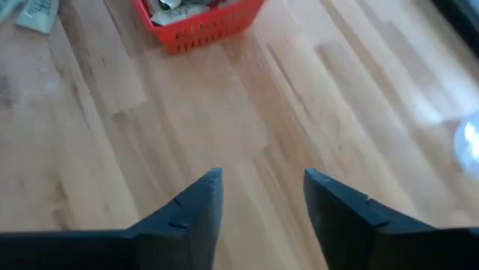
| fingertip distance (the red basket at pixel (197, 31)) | 6 inches |
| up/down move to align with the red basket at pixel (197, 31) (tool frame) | 3 inches up |
